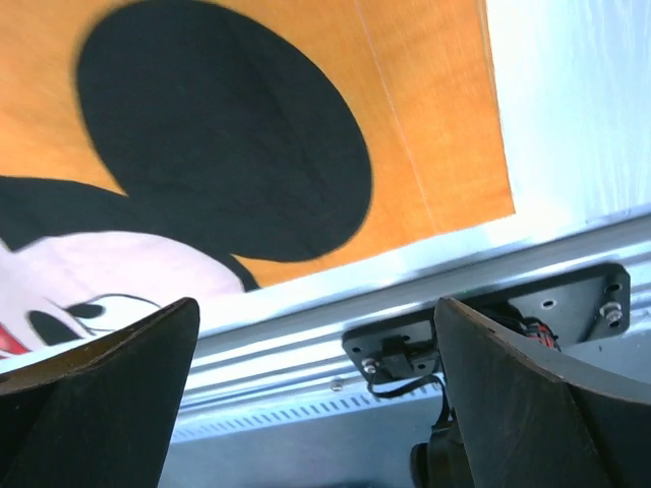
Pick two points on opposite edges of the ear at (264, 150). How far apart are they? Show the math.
Actual size ~ 16.2 cm
Edges: (83, 45), (367, 211)
Size in the image = sqrt((367 - 83)**2 + (211 - 45)**2) = 329 px
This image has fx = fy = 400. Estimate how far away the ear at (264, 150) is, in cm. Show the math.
Distance from the camera = focal length * actual size / size in the image = 400 * 16.2 / 329 = 19.7 cm
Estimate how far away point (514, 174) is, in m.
0.217
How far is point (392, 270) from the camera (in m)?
0.270
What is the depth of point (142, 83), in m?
0.190
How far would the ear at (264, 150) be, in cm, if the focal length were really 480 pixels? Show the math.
Distance from the camera = focal length * actual size / size in the image = 480 * 16.2 / 329 = 23.6 cm
